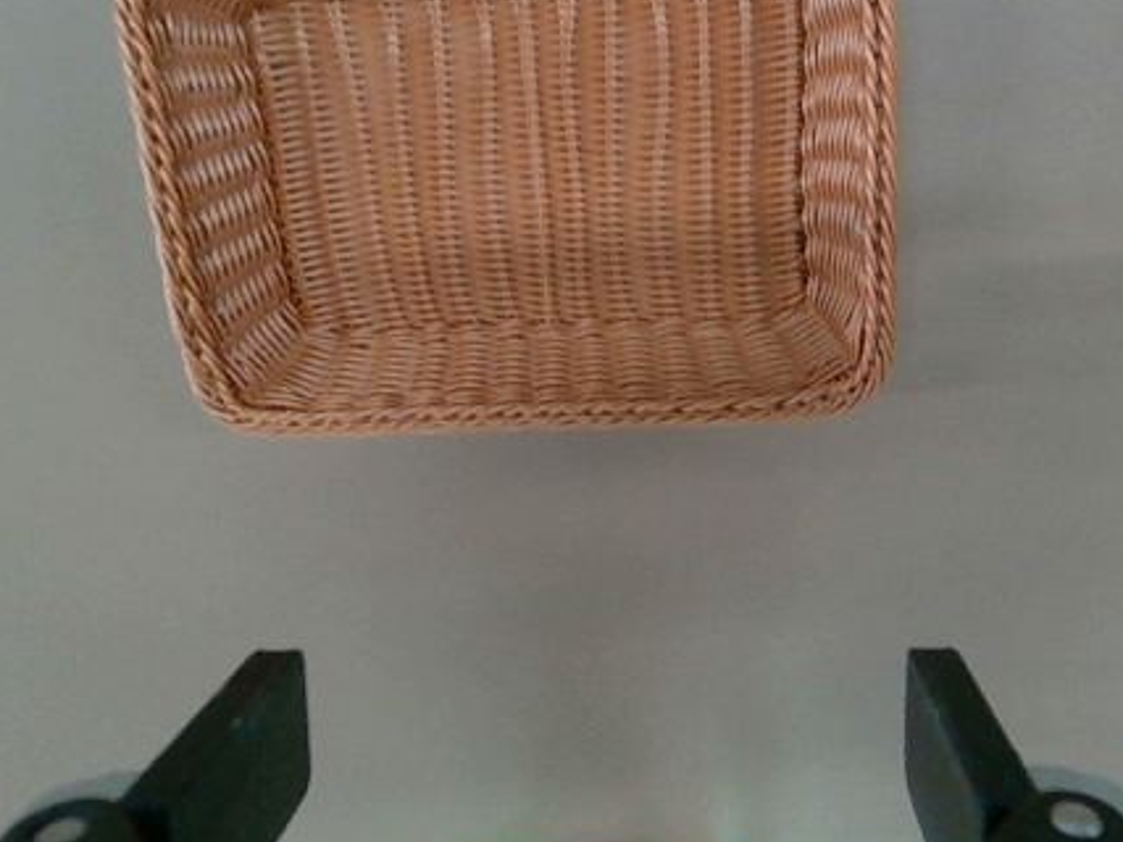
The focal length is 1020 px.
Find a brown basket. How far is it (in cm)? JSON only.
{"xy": [498, 159], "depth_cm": 52.3}
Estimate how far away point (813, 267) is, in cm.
53.2
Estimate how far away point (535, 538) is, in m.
0.587
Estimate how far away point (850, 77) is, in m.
0.473
